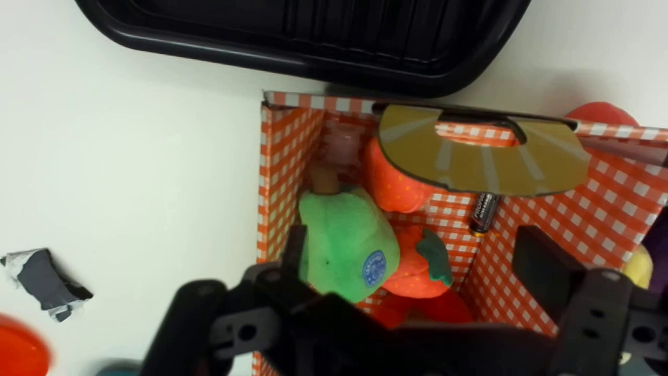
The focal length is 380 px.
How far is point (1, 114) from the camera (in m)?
0.282
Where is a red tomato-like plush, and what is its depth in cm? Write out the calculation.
Position in the image: (400, 194)
Opposite edges: (364, 160), (419, 207)
Size in pixels = sqrt((419 - 364)**2 + (207 - 160)**2) = 72 px
Real size ~ 4.4 cm
Depth = focal length * real size / size in pixels = 380 * 4.4 / 72 = 23.2 cm
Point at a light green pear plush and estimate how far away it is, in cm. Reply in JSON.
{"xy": [351, 247], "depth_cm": 21.4}
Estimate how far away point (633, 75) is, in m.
0.238
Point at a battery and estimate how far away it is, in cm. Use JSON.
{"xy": [476, 223], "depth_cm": 27.6}
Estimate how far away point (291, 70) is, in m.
0.226
